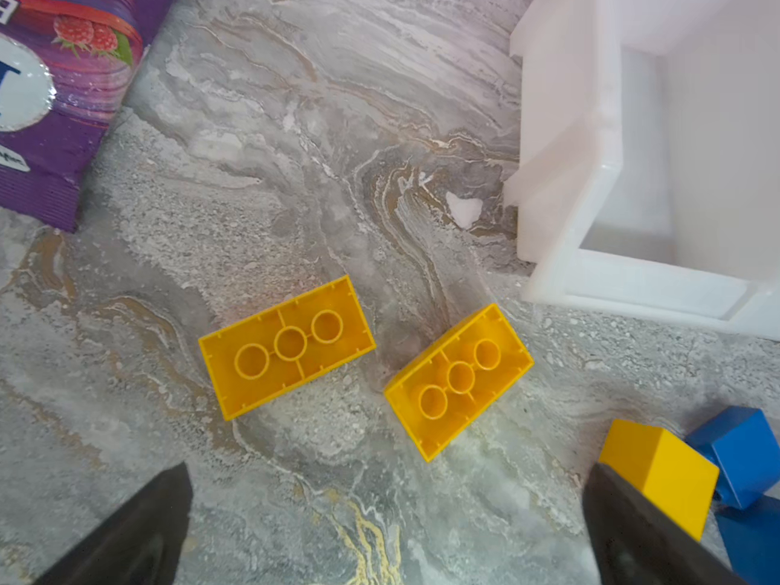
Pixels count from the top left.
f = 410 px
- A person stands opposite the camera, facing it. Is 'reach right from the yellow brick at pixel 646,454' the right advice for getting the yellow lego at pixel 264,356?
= yes
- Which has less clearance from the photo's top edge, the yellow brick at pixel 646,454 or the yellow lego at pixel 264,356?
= the yellow lego
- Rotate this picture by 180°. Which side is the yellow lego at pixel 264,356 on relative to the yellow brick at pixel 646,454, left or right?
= right
